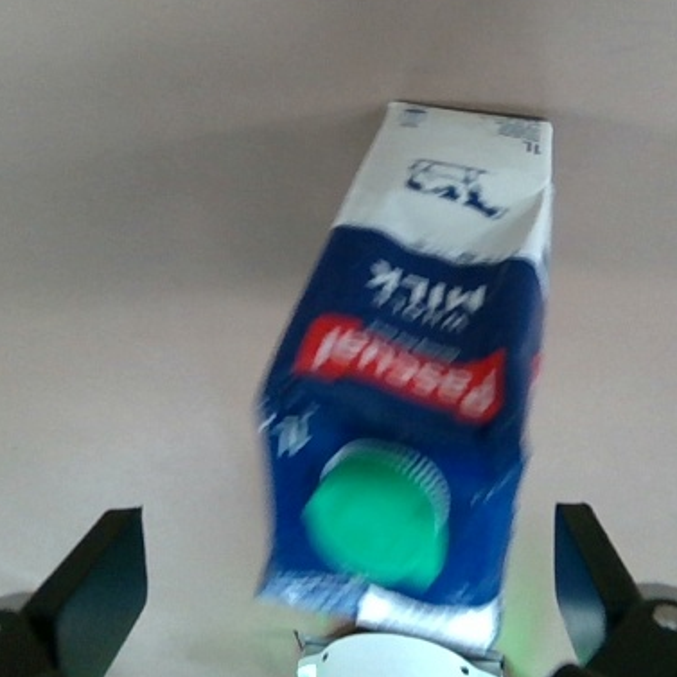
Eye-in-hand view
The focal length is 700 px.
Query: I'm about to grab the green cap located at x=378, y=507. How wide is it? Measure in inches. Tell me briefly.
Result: The width of the green cap located at x=378, y=507 is 1.3in.
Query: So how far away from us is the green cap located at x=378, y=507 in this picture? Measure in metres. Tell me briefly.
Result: The depth of the green cap located at x=378, y=507 is 0.171m.
